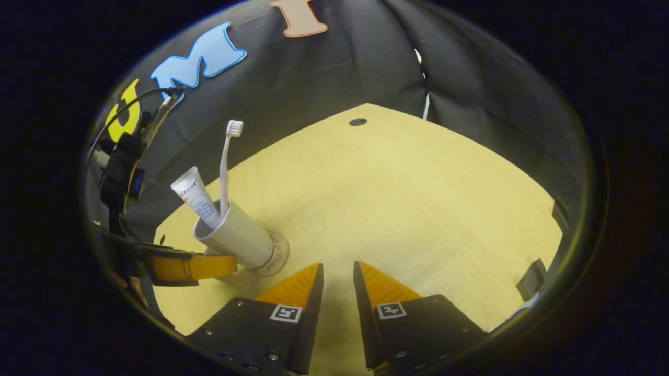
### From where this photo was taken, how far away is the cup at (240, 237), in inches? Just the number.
7.1

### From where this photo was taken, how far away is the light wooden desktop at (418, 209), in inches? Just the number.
8.8

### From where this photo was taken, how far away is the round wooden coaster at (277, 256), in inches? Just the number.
9.0

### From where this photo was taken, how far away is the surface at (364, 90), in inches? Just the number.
20.4

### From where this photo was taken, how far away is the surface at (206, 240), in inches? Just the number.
5.8

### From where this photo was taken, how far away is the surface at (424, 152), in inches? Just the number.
11.9

